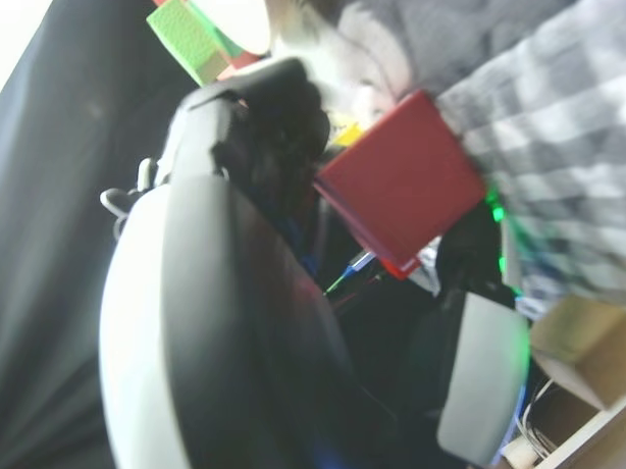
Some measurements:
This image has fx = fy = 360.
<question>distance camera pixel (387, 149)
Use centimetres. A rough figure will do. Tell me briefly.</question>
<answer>The camera is 11 cm from pixel (387, 149).</answer>
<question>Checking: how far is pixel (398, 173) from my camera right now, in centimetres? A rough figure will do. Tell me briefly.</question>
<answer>The depth is 11 cm.</answer>
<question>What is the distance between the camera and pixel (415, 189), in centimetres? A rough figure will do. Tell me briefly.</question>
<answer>Its depth is about 11 cm.</answer>
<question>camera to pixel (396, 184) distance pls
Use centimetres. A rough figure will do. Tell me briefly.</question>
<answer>Pixel (396, 184) sits about 11 cm away.</answer>
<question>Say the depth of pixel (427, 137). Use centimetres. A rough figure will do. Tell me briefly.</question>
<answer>The camera is 11 cm from pixel (427, 137).</answer>
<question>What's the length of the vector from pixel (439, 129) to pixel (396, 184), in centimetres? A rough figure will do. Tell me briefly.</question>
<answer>I'd say 2 cm.</answer>
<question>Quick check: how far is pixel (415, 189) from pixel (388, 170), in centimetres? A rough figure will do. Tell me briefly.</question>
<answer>Somewhere around 1 cm.</answer>
